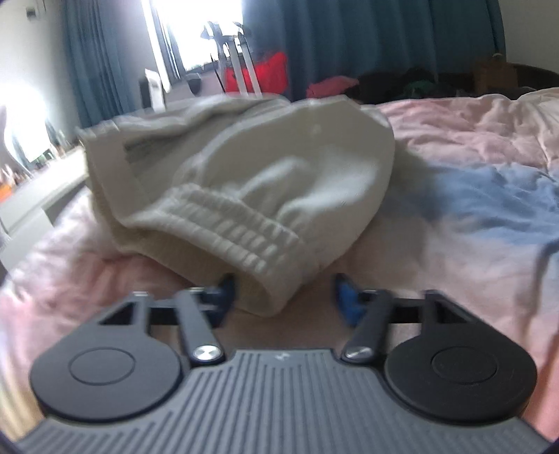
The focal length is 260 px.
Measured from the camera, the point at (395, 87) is 1074mm away.
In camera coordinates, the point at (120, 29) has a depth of 1186mm.
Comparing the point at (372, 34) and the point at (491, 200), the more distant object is the point at (372, 34).
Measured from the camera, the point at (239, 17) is 1188mm away.
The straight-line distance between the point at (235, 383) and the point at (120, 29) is 2126mm.
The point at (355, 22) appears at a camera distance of 1159mm.
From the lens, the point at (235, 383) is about 47mm away.
